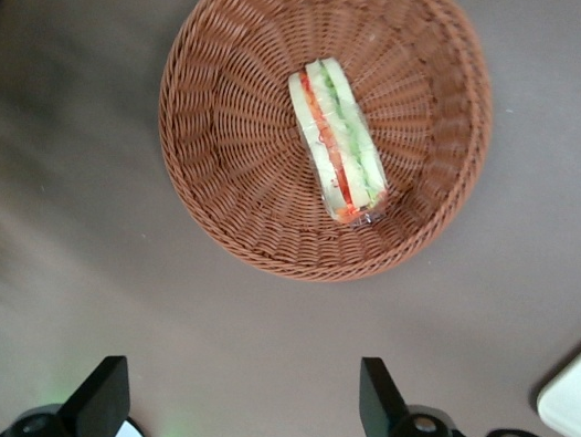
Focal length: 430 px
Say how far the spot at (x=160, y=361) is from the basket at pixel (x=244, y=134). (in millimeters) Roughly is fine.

About 331mm.

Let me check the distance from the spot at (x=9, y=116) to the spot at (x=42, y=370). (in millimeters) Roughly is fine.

About 359mm.

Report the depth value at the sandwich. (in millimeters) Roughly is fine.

About 342mm.

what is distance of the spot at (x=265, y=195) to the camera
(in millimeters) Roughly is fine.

About 452mm.

